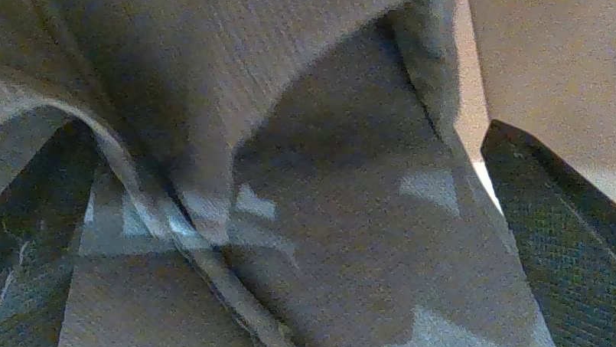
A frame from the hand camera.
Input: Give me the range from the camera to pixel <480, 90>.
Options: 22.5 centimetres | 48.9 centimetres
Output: 22.5 centimetres
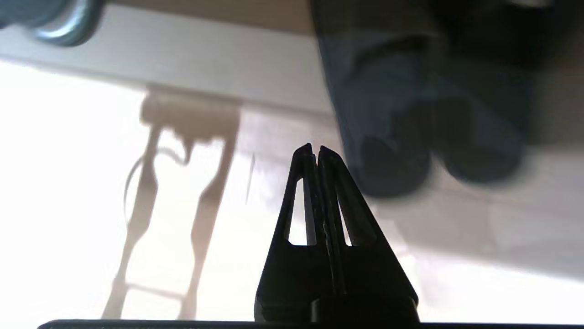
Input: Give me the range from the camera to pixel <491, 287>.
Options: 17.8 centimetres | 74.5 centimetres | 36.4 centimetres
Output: 36.4 centimetres
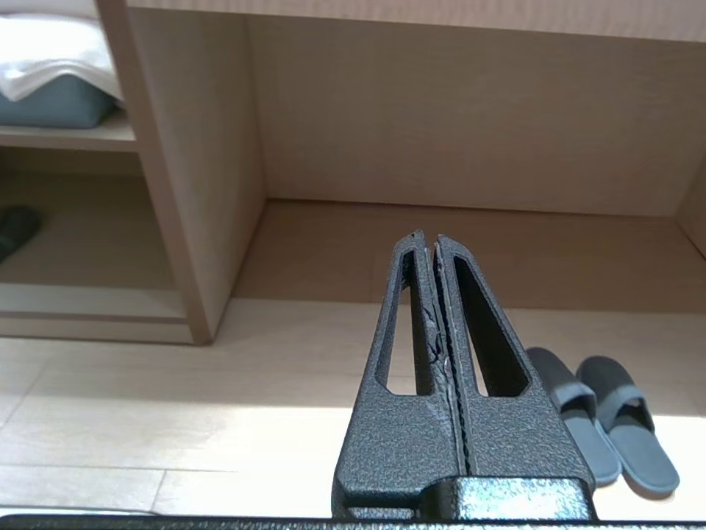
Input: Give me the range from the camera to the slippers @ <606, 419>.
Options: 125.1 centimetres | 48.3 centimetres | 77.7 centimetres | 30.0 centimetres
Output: 77.7 centimetres
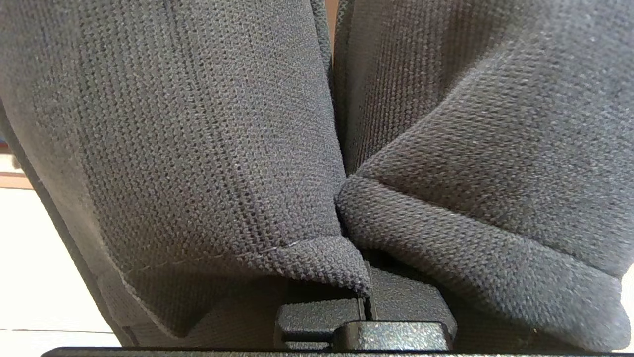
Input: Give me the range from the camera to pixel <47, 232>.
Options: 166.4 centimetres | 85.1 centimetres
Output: 85.1 centimetres
